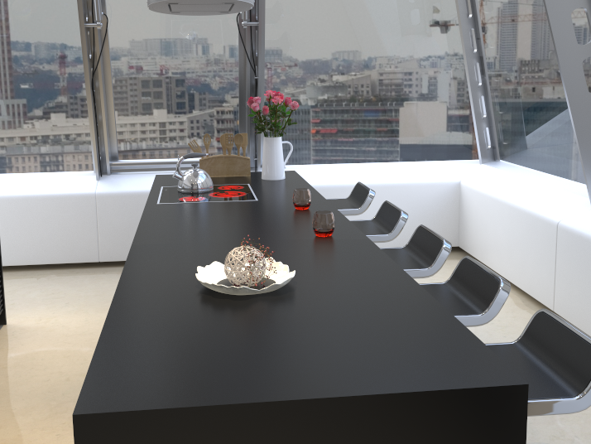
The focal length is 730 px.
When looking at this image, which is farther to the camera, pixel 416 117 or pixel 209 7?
pixel 416 117

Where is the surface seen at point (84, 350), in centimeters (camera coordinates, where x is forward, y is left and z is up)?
(424, 121, -74)

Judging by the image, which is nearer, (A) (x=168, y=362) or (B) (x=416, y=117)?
(A) (x=168, y=362)

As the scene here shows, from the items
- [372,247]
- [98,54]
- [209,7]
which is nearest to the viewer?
[372,247]

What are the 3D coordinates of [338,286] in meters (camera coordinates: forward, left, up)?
(2.46, -0.14, -0.21)

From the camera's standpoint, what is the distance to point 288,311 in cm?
220

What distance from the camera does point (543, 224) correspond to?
4763mm

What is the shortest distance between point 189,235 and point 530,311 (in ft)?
8.63

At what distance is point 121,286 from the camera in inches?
97.7

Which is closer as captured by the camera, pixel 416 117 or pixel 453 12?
pixel 453 12

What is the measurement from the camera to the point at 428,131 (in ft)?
21.8

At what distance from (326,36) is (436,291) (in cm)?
379

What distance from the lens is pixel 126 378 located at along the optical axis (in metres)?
1.73

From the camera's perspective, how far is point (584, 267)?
4263 millimetres

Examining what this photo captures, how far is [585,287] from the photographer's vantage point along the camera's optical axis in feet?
14.0

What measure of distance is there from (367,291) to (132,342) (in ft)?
2.62

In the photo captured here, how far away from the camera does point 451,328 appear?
2.05 metres

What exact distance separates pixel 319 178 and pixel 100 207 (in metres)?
1.84

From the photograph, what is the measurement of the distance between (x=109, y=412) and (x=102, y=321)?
10.8 ft

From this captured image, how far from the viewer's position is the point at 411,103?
6.48m

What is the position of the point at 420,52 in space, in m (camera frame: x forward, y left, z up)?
(6.28, -1.08, 1.45)

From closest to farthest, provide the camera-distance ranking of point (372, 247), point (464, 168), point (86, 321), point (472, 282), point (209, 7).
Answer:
point (472, 282) < point (372, 247) < point (209, 7) < point (86, 321) < point (464, 168)

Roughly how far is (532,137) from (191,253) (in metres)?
3.83
